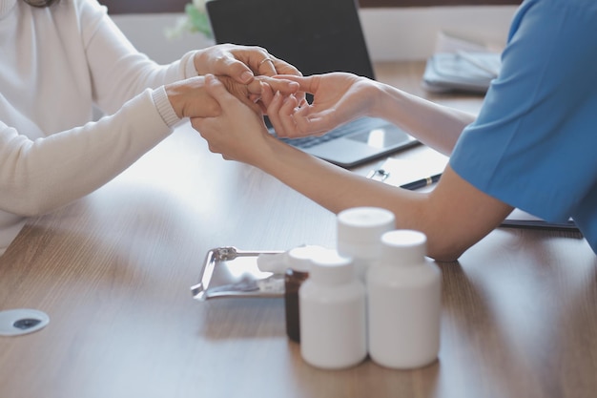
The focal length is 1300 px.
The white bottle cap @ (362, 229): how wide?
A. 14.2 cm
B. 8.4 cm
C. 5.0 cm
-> C
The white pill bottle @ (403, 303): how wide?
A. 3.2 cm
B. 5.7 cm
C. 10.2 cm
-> B
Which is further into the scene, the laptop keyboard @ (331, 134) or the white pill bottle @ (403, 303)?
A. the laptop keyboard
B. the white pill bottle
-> A
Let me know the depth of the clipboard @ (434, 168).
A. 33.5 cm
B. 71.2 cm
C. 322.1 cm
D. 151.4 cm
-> D
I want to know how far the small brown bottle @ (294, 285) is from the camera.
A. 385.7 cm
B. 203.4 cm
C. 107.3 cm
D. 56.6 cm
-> C
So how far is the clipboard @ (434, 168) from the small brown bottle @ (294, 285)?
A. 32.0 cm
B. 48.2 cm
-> B
